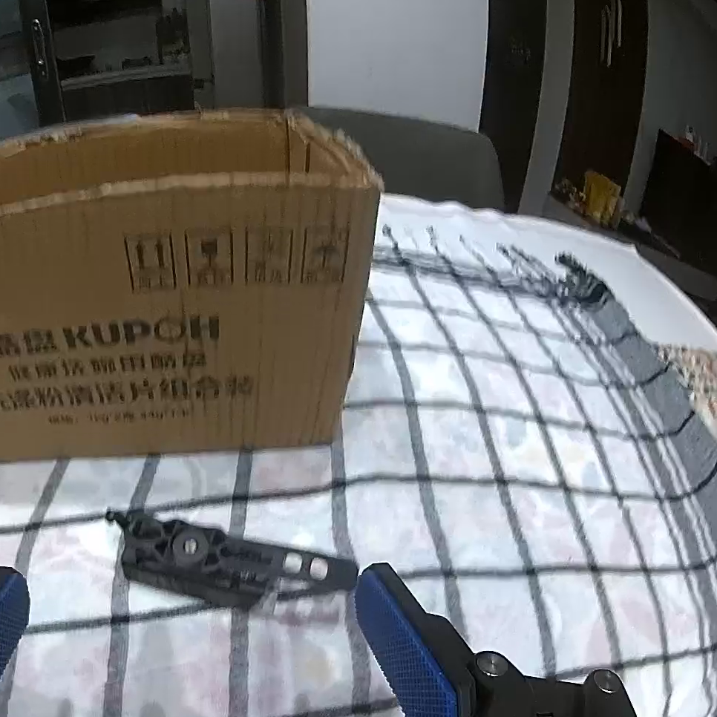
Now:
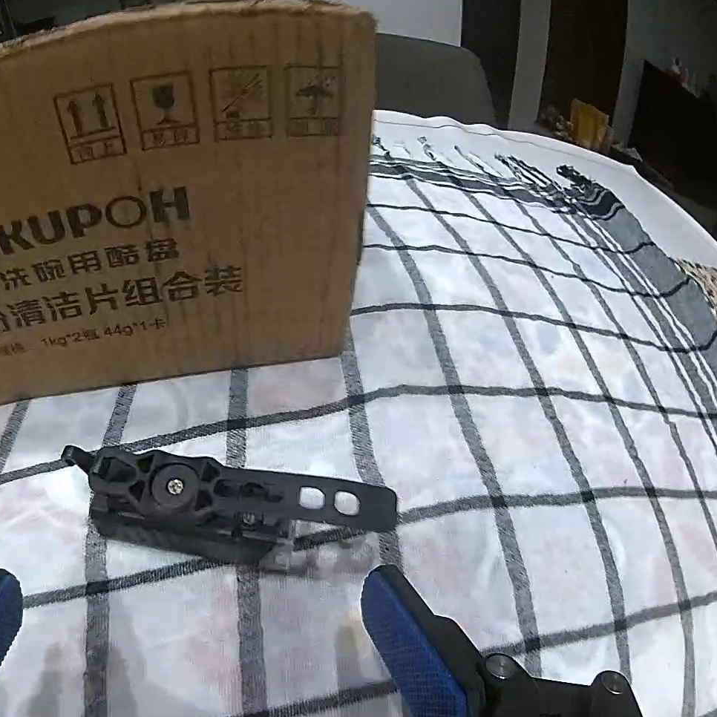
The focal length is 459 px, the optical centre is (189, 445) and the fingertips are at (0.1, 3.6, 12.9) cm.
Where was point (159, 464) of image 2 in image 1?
[180, 528]
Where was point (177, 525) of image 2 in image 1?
[189, 575]
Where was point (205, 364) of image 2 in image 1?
[218, 446]
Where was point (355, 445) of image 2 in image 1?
[334, 522]
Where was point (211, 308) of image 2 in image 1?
[228, 406]
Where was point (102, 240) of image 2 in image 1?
[148, 348]
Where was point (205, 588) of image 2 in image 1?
[206, 626]
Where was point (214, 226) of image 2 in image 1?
[237, 347]
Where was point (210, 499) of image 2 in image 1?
[216, 558]
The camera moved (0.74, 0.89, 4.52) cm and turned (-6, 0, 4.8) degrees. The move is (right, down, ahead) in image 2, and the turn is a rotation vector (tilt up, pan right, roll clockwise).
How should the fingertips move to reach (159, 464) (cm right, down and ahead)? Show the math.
Match in image 1: (180, 528)
Lens distortion: small
Corrected for the turn = (180, 528) rotated by (6, 0, -4.8) degrees = (185, 480)
Parallax in x = 185 - 159 = 26 px
Pixels from centre = 185 - 189 = -4 px
Depth = (focal length * move right - pixels from centre * move ahead) / parallax = (459 * 0.74 - (-4) * 4.52) / 26 = (339.66 - (-18.08)) / 26 = 357.74 / 26 = 13.8 cm
Right of the camera = (x - centre x) * depth / focal length = (159 - 189) * 13.8 / 459 = -0.9 cm
Down from the camera = (y - centre y) * depth / focal length = (464 - 445) * 13.8 / 459 = 0.6 cm
From the fingertips = (right, down, depth) - fingertips = (-0.9, 0.6, 13.8) - (0.1, 3.6, 12.9) = (-1.0, -3.0, 0.9) cm
Between the fingers? no
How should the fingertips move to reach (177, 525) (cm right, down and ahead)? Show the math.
Match in image 1: (189, 575)
Lens distortion: small
Corrected for the turn = (189, 575) rotated by (6, 0, -4.8) degrees = (198, 524)
Parallax in x = 198 - 177 = 21 px
Pixels from centre = 198 - 189 = 9 px
Depth = (focal length * move right - pixels from centre * move ahead) / parallax = (459 * 0.74 - 9 * 4.52) / 21 = (339.66 - 40.68) / 21 = 298.98 / 21 = 14.2 cm
Right of the camera = (x - centre x) * depth / focal length = (177 - 189) * 14.2 / 459 = -0.4 cm
Down from the camera = (y - centre y) * depth / focal length = (525 - 445) * 14.2 / 459 = 2.5 cm
From the fingertips = (right, down, depth) - fingertips = (-0.4, 2.5, 14.2) - (0.1, 3.6, 12.9) = (-0.5, -1.1, 1.3) cm
Between the fingers? no
